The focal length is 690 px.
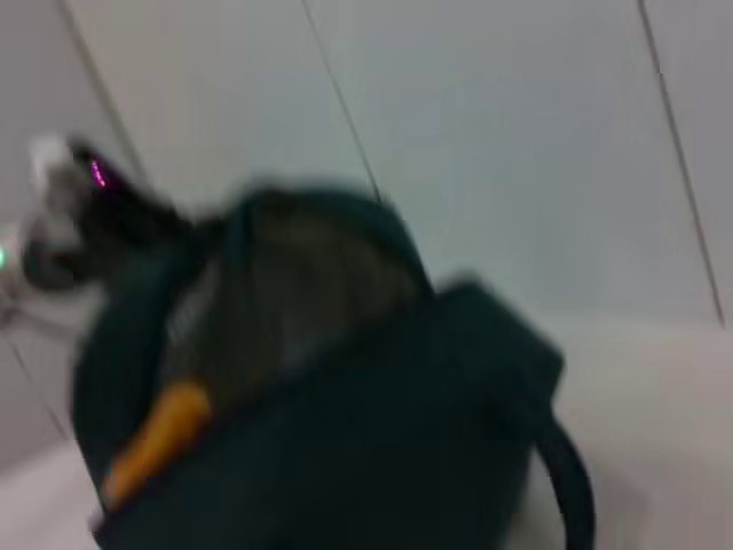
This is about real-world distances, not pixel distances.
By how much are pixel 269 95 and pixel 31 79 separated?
73.6 centimetres

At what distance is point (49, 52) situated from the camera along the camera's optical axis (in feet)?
4.413

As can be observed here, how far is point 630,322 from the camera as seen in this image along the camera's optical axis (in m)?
0.583

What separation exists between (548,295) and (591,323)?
0.150ft

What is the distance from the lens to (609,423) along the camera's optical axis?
0.486 meters

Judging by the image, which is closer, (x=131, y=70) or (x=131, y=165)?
(x=131, y=70)

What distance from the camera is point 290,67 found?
78.2cm

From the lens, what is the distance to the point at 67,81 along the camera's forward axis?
53.45 inches

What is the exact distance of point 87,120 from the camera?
1373mm

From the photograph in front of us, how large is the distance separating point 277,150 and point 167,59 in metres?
0.287

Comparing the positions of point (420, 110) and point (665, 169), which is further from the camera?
point (420, 110)

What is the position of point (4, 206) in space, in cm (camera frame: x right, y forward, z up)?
(-69.9, 132.3, 13.4)

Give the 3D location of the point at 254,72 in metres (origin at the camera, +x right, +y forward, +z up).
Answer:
(-0.145, 0.848, 0.249)

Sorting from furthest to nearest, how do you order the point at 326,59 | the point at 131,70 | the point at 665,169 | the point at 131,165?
the point at 131,165, the point at 131,70, the point at 326,59, the point at 665,169

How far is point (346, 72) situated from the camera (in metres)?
0.707

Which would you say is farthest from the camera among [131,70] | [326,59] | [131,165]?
[131,165]

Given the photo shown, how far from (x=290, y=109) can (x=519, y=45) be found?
360 millimetres

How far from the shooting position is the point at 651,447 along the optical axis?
1.457 feet

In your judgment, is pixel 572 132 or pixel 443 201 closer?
pixel 572 132

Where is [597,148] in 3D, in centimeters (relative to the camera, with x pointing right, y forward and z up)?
(16.8, 52.4, 9.7)

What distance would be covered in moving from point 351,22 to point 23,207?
939mm

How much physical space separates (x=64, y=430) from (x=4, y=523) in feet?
2.351

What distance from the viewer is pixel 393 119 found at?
68.1 centimetres
